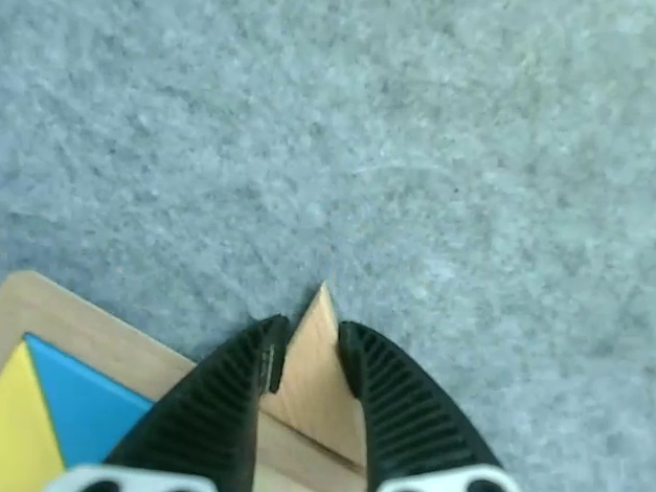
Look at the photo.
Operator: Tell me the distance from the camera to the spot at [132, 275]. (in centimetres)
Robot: It's roughly 12.8 centimeters from the lens.
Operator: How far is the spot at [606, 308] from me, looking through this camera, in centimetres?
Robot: I'd estimate 12.7 centimeters.
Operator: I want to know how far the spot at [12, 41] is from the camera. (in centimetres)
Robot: 11.8 centimeters.
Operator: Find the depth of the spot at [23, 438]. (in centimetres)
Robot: Its depth is about 13.0 centimeters.
